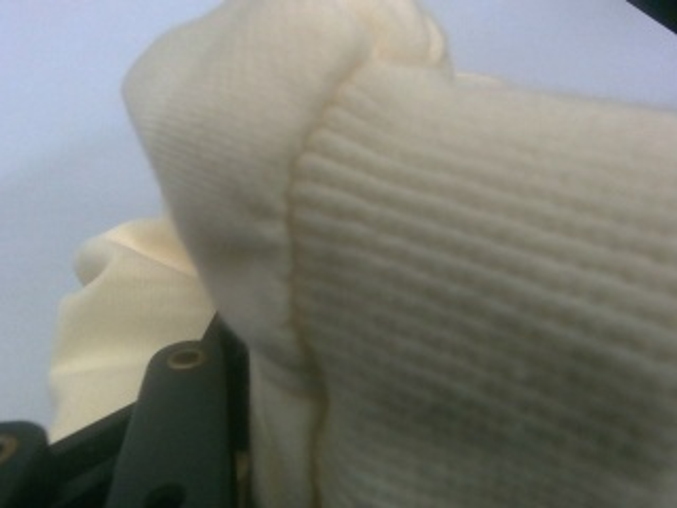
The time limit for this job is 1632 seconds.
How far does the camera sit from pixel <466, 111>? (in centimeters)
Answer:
The depth is 5.6 cm.
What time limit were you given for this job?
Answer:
The time limit for this job is 1632 seconds.
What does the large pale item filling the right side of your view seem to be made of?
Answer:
It seems to be made of soft knitted fabric.
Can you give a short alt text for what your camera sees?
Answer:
Close-up of cream ribbed fabric beside black gripper parts
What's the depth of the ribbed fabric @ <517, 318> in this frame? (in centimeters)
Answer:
It's 5.0 cm away.
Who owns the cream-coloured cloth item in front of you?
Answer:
I can't tell who owns it from this photo.
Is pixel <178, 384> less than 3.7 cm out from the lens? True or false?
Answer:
false
